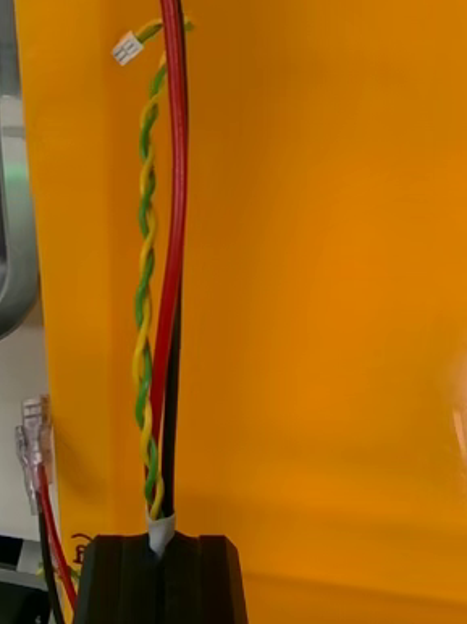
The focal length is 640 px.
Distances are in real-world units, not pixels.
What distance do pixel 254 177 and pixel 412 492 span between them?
136 mm

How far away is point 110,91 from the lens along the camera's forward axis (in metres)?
0.120

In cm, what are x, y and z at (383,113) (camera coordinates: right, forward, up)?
(4.2, 18.1, 5.6)

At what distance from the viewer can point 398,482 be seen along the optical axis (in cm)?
25.0

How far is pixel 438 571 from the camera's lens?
0.272 metres

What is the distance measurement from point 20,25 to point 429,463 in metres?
0.203

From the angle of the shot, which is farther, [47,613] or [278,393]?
[47,613]

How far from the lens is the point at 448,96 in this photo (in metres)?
0.177

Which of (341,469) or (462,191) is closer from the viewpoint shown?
(462,191)

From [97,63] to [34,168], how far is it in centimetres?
2.6

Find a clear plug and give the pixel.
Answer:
[31,442]

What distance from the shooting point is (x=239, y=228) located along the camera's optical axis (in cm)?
20.1

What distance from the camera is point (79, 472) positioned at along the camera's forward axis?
0.554 ft

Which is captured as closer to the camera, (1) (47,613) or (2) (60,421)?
(2) (60,421)

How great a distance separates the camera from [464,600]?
27.9 cm

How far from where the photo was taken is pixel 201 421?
24.1 centimetres

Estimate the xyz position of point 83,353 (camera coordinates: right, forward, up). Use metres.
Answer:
(-0.035, 0.149, -0.010)

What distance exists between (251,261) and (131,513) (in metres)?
0.084
